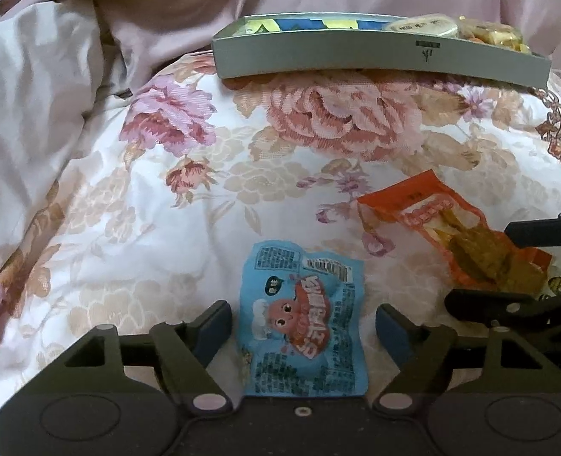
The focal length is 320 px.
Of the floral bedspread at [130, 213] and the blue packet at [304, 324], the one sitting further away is the floral bedspread.
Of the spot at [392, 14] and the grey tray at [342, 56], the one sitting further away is the spot at [392, 14].
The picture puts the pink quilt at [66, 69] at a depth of 24 cm.
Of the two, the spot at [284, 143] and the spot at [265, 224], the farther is the spot at [284, 143].
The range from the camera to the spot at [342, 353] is 13 cm.
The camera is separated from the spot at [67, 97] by 24 cm.
